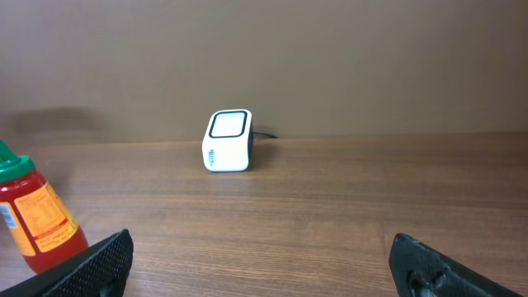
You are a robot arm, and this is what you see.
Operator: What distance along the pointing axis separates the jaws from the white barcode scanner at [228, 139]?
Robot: 39.9 cm
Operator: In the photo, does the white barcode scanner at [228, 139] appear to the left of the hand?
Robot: yep
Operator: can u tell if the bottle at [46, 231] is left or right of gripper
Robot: left
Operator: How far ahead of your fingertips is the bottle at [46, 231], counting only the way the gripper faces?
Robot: 16.0 cm
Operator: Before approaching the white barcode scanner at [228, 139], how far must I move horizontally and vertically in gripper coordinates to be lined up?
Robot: left: 6.7 cm / down: 12.6 cm
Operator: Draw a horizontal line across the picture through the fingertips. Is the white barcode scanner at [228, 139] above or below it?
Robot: above
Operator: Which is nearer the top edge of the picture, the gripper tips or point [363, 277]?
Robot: the gripper tips
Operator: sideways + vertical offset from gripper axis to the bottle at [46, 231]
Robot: left: 24.4 cm / down: 14.0 cm
